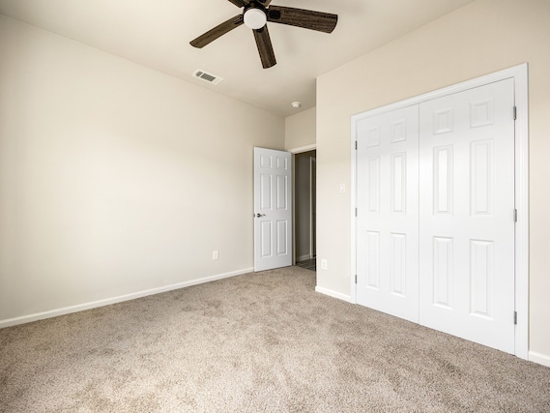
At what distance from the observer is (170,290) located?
3.17 meters

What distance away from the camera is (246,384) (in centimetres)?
152

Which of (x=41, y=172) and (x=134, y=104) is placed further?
(x=134, y=104)

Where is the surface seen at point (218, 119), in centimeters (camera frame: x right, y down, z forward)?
(-84, -129, 371)

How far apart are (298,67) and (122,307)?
3354 millimetres

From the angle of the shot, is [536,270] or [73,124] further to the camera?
[73,124]

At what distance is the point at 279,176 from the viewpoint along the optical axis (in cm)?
443

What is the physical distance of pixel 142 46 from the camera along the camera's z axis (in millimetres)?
2603

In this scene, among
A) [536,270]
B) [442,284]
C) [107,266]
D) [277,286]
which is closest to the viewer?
[536,270]

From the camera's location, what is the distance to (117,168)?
9.09 feet

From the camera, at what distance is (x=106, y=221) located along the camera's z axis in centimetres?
269

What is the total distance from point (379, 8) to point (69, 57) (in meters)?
2.96

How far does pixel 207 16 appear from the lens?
7.17 feet

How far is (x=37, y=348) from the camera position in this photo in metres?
1.85

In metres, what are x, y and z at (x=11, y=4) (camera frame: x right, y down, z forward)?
(-2.21, -1.69, 2.03)

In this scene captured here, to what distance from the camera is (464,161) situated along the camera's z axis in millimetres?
2111

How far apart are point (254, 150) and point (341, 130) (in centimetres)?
161

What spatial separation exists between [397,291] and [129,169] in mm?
3186

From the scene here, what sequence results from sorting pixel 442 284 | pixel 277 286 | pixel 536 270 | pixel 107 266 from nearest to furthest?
pixel 536 270, pixel 442 284, pixel 107 266, pixel 277 286

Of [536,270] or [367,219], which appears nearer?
[536,270]

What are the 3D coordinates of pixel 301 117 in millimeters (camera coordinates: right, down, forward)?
(442, -1554, 4409)

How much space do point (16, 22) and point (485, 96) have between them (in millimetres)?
4068

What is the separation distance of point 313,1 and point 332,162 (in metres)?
1.56
